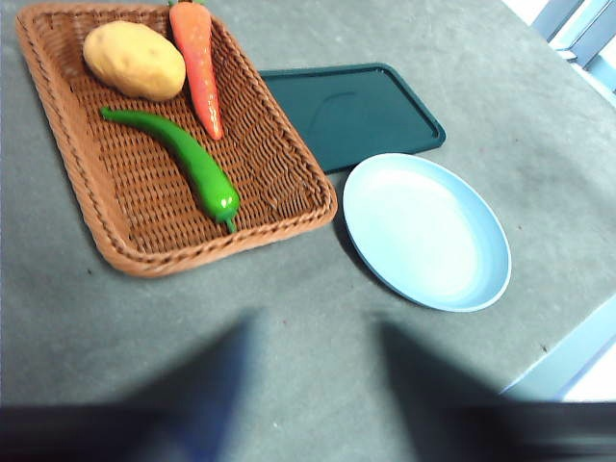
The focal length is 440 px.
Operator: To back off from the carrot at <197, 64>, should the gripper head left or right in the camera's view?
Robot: right
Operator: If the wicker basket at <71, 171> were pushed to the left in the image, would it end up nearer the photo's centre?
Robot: no
